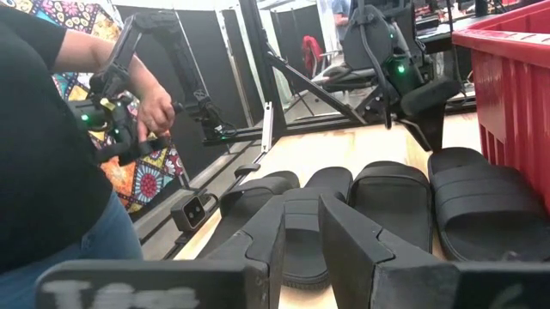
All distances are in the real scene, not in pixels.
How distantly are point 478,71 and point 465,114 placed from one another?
265 millimetres

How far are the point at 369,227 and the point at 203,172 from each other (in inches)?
121.84

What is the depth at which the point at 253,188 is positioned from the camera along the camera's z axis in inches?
15.94

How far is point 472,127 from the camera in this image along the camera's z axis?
56.0 cm

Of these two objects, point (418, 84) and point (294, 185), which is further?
point (294, 185)

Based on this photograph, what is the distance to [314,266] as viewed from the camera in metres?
0.295

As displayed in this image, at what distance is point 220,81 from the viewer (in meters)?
3.329

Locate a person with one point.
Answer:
(51, 146)

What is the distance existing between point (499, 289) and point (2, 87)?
0.568 metres

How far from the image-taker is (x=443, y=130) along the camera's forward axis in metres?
0.409

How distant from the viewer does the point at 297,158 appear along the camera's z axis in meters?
0.643

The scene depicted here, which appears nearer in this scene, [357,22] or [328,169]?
[357,22]

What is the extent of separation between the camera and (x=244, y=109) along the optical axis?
3689 millimetres

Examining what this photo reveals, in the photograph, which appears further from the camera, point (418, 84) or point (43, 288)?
point (418, 84)

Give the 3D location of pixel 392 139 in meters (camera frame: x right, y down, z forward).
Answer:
(0.253, -0.036, 0.607)

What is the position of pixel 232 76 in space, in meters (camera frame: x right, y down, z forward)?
(-0.559, -1.007, 3.551)

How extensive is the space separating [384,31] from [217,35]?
3348mm

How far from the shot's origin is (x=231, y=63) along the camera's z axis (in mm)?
3510
